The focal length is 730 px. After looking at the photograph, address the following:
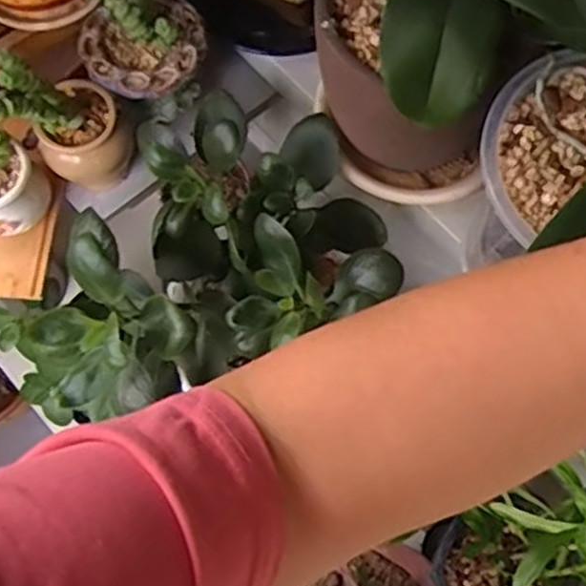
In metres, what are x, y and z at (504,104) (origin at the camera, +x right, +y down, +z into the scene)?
(0.116, -0.103, 0.398)

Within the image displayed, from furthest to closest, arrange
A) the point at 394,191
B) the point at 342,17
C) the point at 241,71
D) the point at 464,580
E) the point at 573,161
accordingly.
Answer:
the point at 464,580 > the point at 241,71 > the point at 394,191 > the point at 342,17 > the point at 573,161

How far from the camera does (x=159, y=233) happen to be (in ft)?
1.720

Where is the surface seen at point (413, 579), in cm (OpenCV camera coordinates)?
(13.4, 31.7, 80.6)

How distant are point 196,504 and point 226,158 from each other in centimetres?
33.5

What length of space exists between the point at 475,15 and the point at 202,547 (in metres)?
0.312

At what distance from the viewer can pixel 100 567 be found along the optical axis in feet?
0.644

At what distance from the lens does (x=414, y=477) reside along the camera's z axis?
0.245 m

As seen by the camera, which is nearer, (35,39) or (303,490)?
(303,490)

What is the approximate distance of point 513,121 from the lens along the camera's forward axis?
402 mm

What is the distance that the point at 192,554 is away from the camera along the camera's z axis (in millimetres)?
215

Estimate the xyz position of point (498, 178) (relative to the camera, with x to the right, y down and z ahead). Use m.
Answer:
(0.108, -0.060, 0.382)

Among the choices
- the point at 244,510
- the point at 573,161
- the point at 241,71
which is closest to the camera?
the point at 244,510

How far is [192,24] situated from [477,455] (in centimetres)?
43.1

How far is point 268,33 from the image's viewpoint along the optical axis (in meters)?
0.601

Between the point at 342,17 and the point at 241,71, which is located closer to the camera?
the point at 342,17

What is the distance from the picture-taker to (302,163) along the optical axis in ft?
1.798

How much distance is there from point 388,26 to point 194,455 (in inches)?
10.57

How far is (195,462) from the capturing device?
0.230 meters

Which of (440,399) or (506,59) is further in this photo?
(506,59)

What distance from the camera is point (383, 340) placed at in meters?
0.255

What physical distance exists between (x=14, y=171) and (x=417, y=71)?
0.312 metres

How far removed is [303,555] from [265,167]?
0.311 meters
